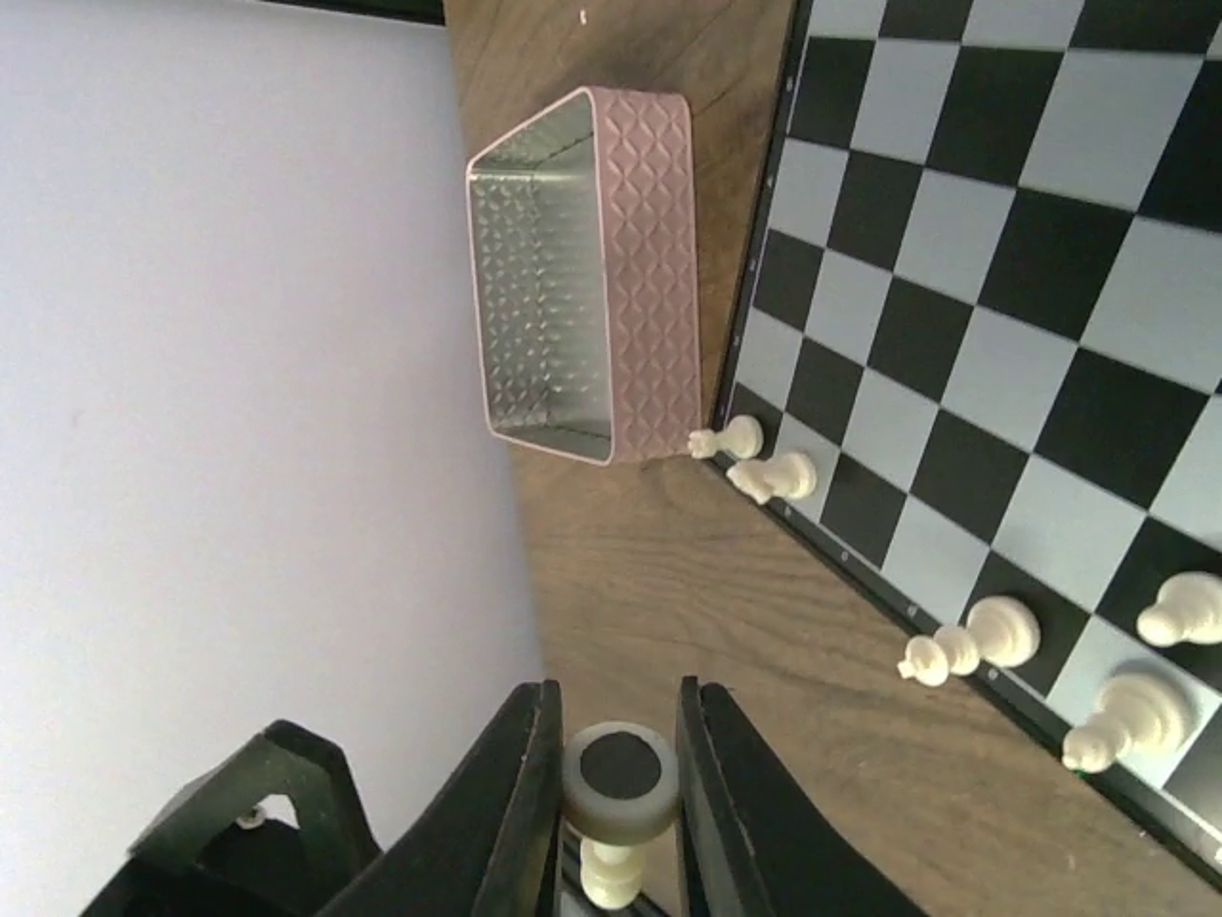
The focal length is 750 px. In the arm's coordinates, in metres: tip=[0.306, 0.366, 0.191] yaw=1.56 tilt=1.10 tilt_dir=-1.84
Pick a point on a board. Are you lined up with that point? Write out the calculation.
Board: at (978, 316)
Where the gripper would land if lowered vertically: (619, 727)
Error right in the picture ≈ -0.069 m (as if seen from straight overhead; perspective puts the point's pixel right of the landing spot)
Error up in the picture ≈ 0.048 m
Picture right, in the arm's axes = (cos(yaw), sin(yaw)) = (cos(1.56), sin(1.56)) = (0.011, 1.000)
Picture up, in the arm's axes = (-sin(yaw), cos(yaw)) = (-1.000, 0.011)
Move = error right × picture right + error up × picture up = -0.069 × (0.011, 1.000) + 0.048 × (-1.000, 0.011) = (-0.049, -0.068) m
Goal = tip + move = (0.306, 0.366) + (-0.049, -0.068) = (0.257, 0.298) m
Distance to move = √((-0.049)² + (-0.068)²) = 0.084 m
Lined up (within 0.02 m)? 0.084 ≥ 0.02, so no
